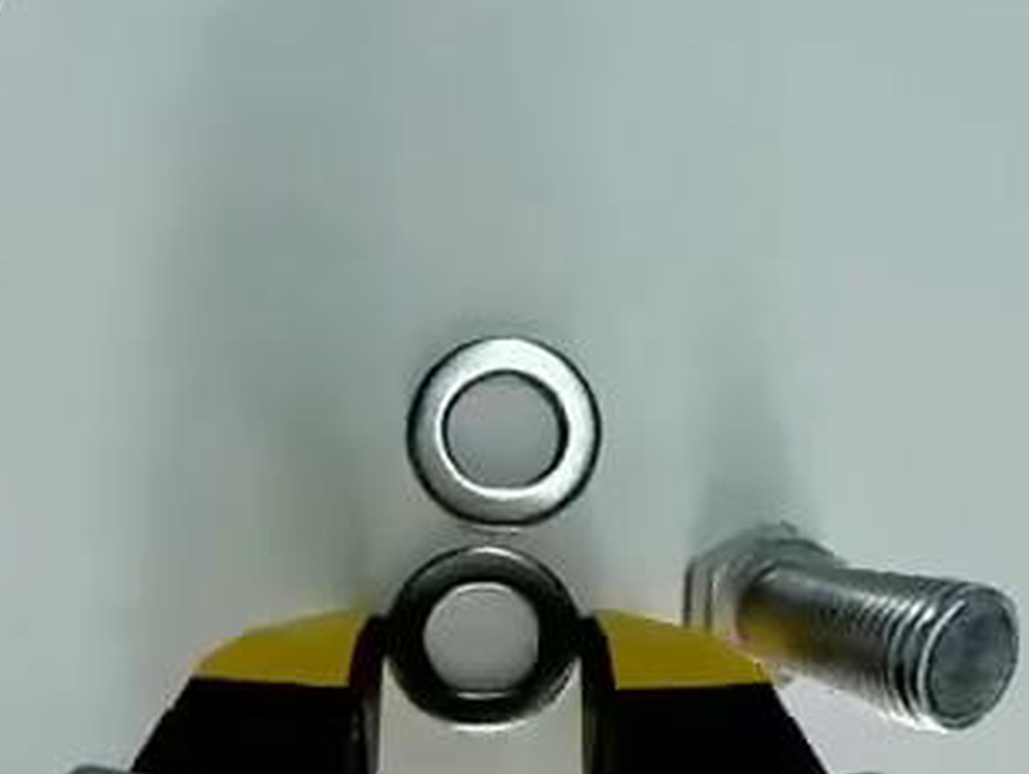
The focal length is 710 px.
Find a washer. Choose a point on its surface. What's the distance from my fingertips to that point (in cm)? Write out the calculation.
Where the fingertips would meet: pixel (507, 597), depth ≈ 12.8 cm
Washer: pixel (506, 355), depth ≈ 13.9 cm
Forward = object depth − fingertip depth = 13.9 − 12.8 = 1.1 cm
Right of the fingertips ≈ 0.0 cm
Down from the fingertips ≈ -4.6 cm
Straight-line distance = √(forward² + right² + down²) = √(1.1² + 0.0² + (-4.6)²) = 4.7 cm
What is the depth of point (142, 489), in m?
0.132
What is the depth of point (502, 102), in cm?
15.5
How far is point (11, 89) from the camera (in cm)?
16.0
